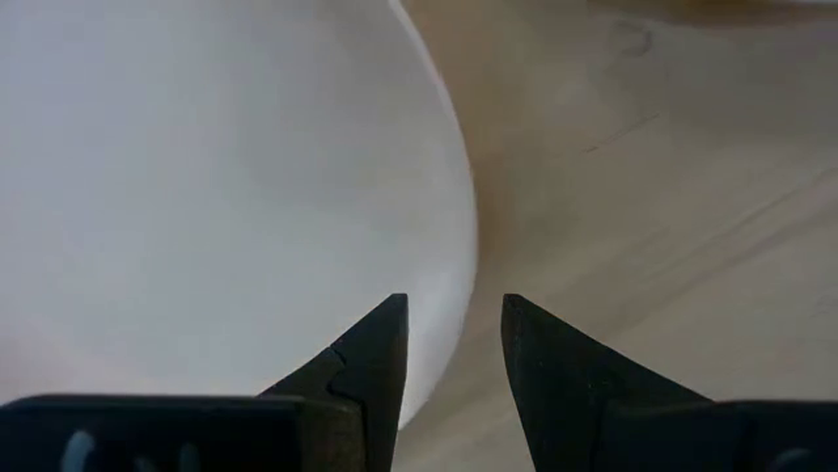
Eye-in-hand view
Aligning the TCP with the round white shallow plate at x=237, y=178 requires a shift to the left.
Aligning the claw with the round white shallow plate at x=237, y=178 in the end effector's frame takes 6.2 centimetres left and 3.1 centimetres up.
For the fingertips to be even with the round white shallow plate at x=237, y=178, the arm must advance 2.1 centimetres.
